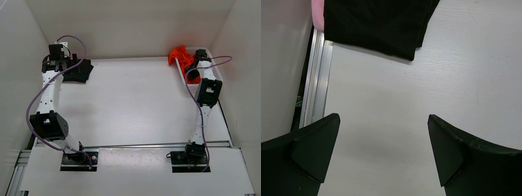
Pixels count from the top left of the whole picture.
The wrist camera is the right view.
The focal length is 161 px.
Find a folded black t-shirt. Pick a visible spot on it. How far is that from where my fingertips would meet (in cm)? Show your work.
Where the fingertips would meet: pixel (382, 117), depth: about 14.9 cm
Folded black t-shirt: pixel (377, 24), depth: about 35.0 cm
Ahead = object depth - fingertip depth = 35.0 - 14.9 = 20.1 cm
Right of the fingertips: about -1.9 cm
Down from the fingertips: about -18.1 cm
Distance = sqrt(ahead^2 + right^2 + down^2) = sqrt(20.1^2 + (-1.9)^2 + (-18.1)^2) = 27.1 cm
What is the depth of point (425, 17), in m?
0.355
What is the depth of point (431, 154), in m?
0.397
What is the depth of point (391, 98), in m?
0.396
